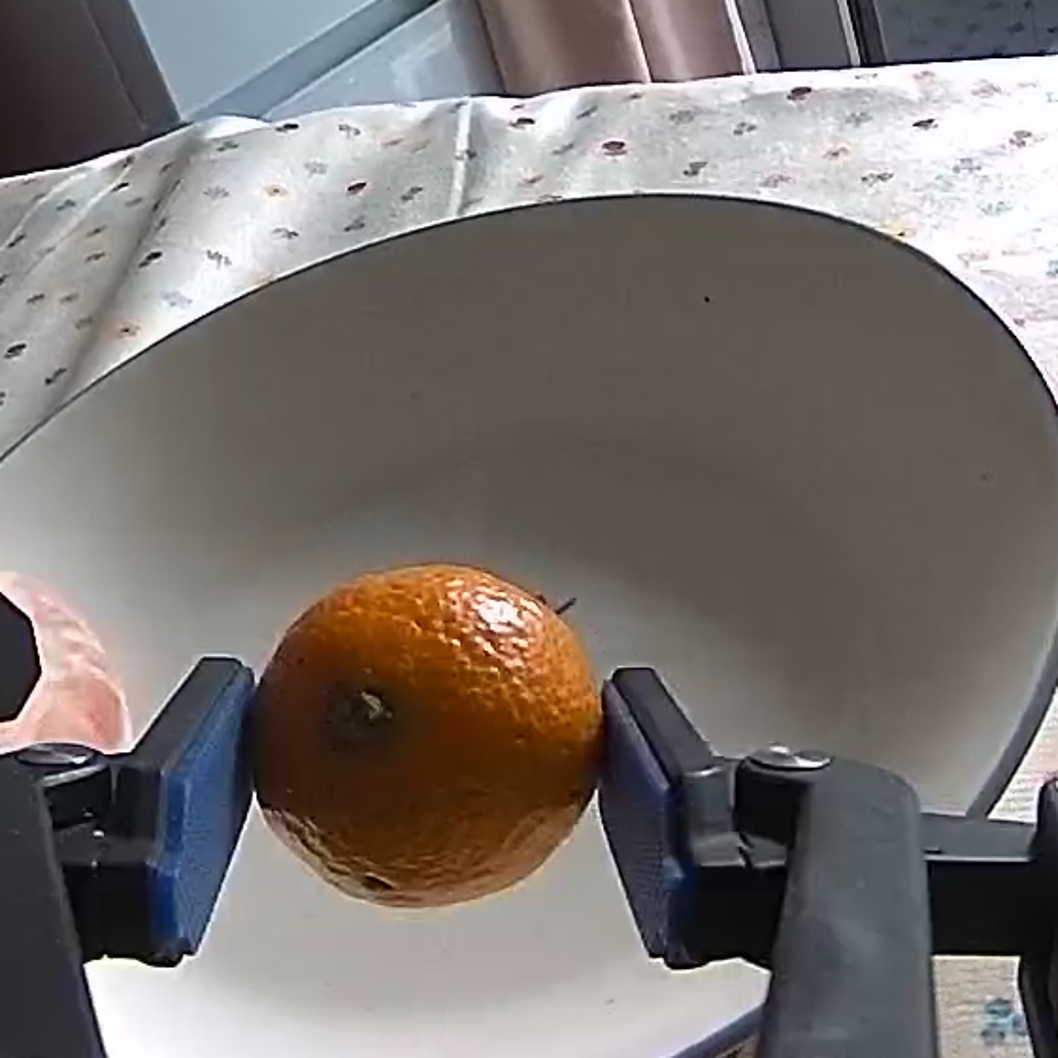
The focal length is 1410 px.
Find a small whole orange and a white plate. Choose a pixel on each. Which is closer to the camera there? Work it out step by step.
Small whole orange: pixel (429, 708), depth ≈ 12.3 cm
White plate: pixel (785, 468), depth ≈ 24.0 cm
Comparison: 12.3 < 24.0
Closer: small whole orange
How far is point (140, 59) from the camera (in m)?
1.038
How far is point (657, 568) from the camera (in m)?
0.242
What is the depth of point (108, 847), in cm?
9.3
